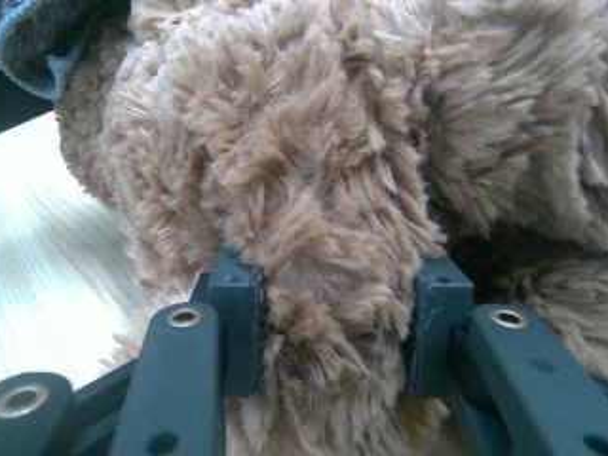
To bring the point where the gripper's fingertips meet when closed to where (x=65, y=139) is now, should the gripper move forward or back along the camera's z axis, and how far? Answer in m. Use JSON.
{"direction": "forward", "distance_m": 0.082}

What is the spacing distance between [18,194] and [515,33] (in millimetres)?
368

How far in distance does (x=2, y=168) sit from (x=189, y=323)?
41.7 cm

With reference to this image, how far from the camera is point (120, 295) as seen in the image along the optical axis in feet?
0.685

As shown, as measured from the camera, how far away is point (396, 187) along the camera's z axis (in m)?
0.084

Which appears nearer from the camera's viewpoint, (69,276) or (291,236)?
(291,236)

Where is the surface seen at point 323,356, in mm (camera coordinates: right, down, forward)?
(4, 25, 79)

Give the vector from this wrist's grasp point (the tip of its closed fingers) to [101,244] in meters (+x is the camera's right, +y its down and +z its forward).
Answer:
(-0.128, 0.004, 0.135)

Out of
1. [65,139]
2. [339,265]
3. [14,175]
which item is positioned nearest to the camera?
[339,265]

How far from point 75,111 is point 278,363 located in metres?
0.167

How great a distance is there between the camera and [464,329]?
3.05 inches

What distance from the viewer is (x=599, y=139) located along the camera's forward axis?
0.083 metres

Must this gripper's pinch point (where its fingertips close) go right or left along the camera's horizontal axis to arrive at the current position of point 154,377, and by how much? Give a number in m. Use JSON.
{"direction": "left", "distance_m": 0.025}

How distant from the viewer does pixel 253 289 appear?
0.247ft

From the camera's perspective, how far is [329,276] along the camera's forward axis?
81 millimetres

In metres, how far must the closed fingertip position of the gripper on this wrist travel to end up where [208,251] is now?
0.031

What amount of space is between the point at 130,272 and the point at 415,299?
18.3 cm

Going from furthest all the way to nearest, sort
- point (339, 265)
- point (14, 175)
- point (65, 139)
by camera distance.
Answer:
point (14, 175) > point (65, 139) > point (339, 265)

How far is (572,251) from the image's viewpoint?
3.97 inches

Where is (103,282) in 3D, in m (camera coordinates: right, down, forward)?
(-0.109, 0.030, 0.220)

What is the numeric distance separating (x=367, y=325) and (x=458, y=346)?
0.65 inches

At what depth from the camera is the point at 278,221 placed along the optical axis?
3.26 inches

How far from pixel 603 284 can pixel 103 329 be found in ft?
0.635

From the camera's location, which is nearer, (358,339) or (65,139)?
(358,339)

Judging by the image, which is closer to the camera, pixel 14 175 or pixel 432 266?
pixel 432 266

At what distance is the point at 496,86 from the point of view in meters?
0.082

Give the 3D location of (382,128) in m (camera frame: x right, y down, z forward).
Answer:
(0.016, -0.020, 0.084)
